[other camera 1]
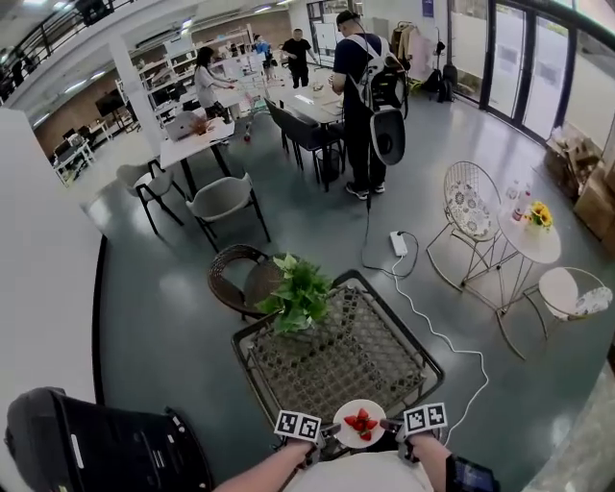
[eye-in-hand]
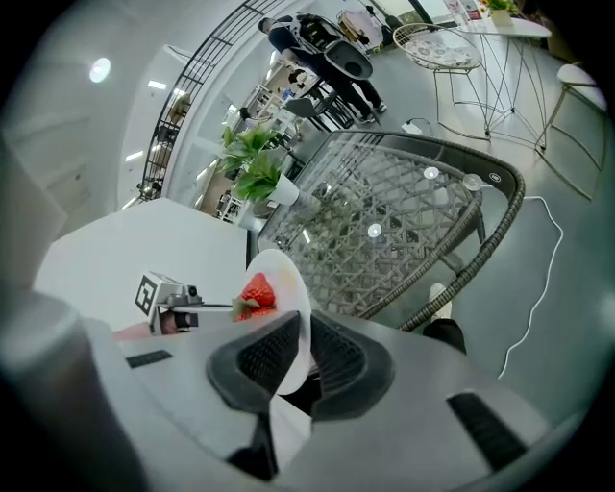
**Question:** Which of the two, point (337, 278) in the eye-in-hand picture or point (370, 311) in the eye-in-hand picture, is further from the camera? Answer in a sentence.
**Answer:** Point (337, 278) in the eye-in-hand picture is further away.

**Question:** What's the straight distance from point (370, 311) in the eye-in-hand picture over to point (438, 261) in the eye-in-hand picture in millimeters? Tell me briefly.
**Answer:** Around 128 millimeters.

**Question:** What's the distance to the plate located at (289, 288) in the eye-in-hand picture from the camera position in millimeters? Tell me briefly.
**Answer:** Maybe 120 millimeters.

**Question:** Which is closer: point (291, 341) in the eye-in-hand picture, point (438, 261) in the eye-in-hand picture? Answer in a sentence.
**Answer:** It's point (291, 341) in the eye-in-hand picture.

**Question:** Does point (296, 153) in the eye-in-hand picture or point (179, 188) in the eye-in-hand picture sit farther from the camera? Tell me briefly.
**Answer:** Point (179, 188) in the eye-in-hand picture, I'd say.

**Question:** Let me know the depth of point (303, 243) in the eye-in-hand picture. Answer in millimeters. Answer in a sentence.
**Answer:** It's 428 millimeters away.

